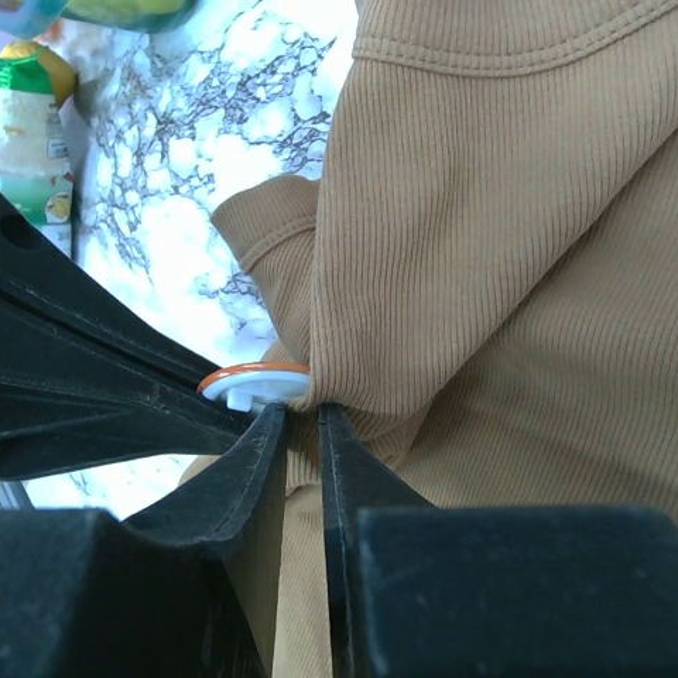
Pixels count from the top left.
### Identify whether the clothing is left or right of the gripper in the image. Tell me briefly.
I'm going with right.

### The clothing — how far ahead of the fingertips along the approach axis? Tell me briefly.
2.1 centimetres forward.

